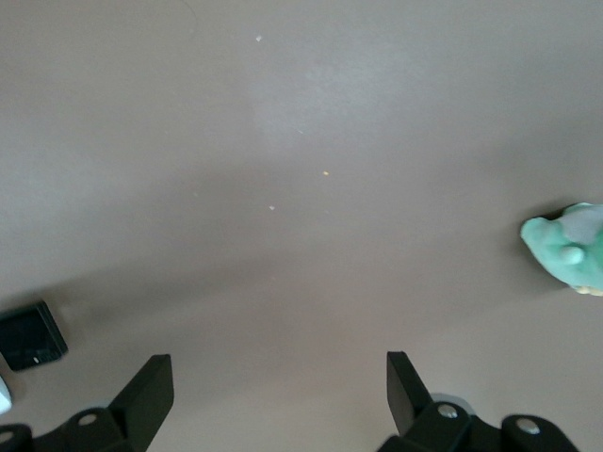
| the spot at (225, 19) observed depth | 41.8 cm. |
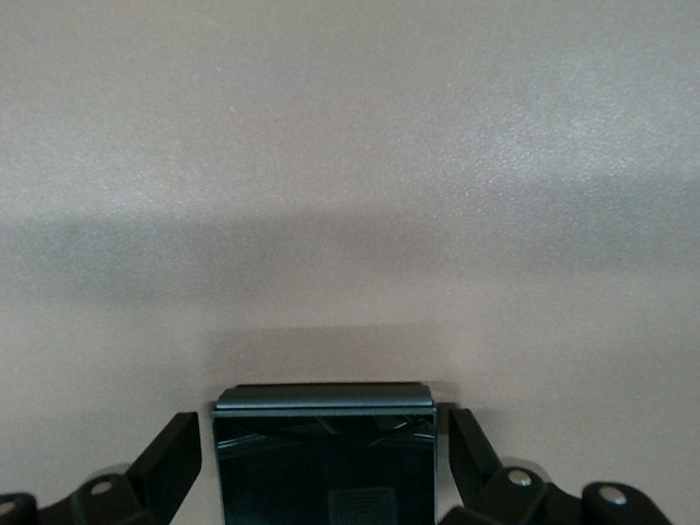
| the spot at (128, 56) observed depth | 13.4 cm. |
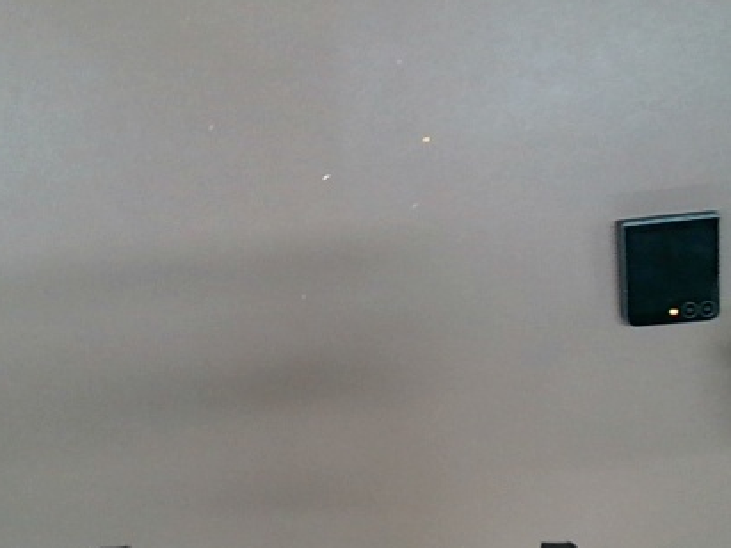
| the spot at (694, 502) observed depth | 55.7 cm. |
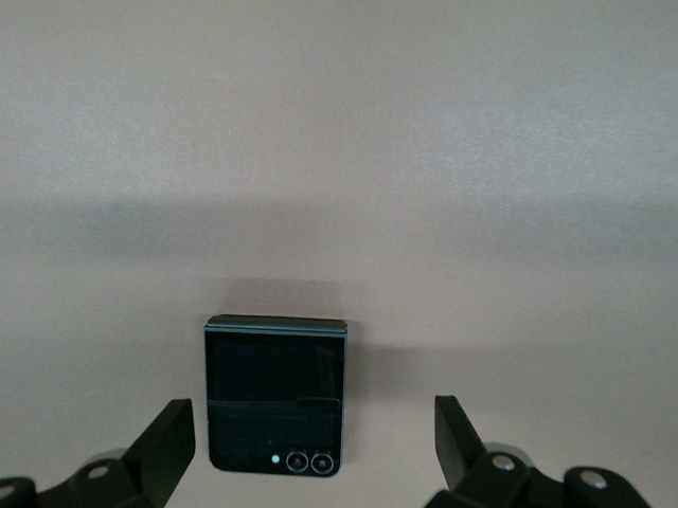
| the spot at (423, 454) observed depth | 22.6 cm. |
